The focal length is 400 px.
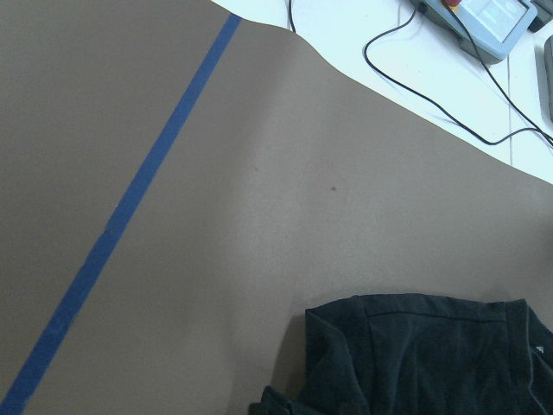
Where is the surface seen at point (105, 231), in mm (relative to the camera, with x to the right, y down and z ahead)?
(-96, 12, 226)

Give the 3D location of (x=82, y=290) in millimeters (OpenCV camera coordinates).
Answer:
(-101, 42, 210)

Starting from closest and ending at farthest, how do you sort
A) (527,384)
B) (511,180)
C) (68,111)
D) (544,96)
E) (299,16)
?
(68,111), (527,384), (511,180), (299,16), (544,96)

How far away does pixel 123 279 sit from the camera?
219mm

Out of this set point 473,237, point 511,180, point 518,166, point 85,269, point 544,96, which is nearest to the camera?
point 85,269

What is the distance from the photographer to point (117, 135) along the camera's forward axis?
0.828ft

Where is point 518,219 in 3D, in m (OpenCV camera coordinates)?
(0.217, 0.008, 0.359)

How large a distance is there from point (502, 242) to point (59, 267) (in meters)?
0.331

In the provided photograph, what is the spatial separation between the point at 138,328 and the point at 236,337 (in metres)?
0.054

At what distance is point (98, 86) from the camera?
0.859ft

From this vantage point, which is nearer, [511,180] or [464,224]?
[464,224]

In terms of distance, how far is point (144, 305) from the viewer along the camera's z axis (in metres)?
0.217

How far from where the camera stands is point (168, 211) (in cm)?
24.4

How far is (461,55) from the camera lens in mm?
632

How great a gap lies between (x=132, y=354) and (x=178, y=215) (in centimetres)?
8.2

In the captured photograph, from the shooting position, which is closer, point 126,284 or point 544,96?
point 126,284

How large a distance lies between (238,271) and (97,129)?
0.124 m

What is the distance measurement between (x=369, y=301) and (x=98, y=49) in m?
0.250

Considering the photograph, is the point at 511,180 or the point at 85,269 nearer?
the point at 85,269

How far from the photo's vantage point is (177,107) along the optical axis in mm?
277

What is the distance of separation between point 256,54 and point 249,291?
19.4 cm

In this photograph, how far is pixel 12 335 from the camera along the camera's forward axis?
19.1 cm

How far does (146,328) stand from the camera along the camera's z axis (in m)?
0.213
